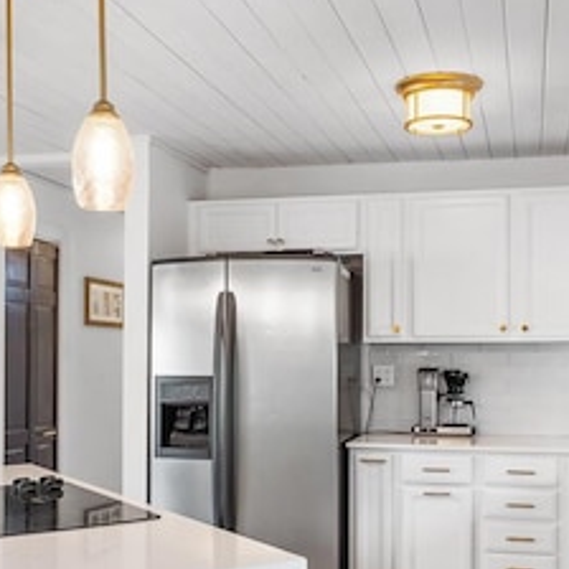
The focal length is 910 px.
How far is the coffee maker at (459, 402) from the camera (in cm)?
476.0
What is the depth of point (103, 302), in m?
6.168
